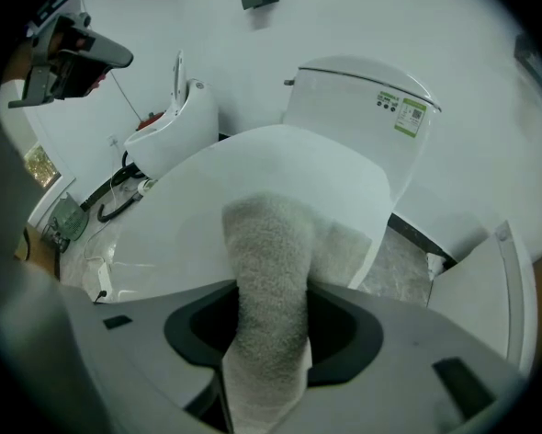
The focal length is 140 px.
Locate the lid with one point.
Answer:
[254,182]

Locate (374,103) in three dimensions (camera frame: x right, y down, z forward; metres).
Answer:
(0.231, -0.249, 0.206)

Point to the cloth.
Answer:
[267,293]

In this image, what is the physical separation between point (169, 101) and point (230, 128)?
25.22 inches

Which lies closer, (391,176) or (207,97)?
(391,176)

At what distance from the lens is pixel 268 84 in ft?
1.998

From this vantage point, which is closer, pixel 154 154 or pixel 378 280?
pixel 378 280

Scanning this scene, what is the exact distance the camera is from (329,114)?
29.0 cm

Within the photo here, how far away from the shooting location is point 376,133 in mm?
241

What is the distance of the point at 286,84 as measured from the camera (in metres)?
0.308

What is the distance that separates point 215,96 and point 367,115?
4.245 feet

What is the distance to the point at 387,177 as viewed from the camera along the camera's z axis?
263 millimetres

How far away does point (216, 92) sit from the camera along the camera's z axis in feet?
2.905

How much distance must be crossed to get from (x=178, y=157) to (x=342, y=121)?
92.8 cm

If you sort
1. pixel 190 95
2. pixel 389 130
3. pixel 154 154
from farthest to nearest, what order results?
pixel 154 154, pixel 190 95, pixel 389 130

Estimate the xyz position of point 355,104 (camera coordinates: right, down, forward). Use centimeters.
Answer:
(20.1, -26.2, 23.5)

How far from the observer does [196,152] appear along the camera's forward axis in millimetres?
826

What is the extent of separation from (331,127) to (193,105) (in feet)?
2.636

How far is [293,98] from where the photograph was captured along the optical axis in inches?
12.86
